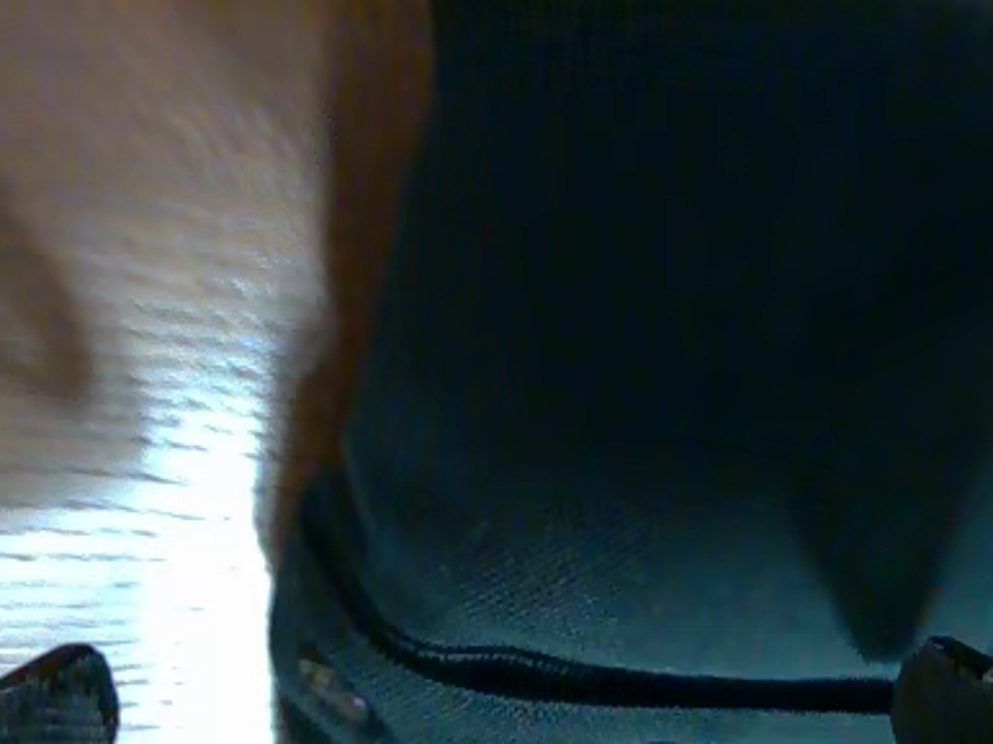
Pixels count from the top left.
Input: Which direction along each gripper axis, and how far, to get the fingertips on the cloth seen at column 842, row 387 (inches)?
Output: Right 2.1 inches / up 0.6 inches / forward 1.9 inches.
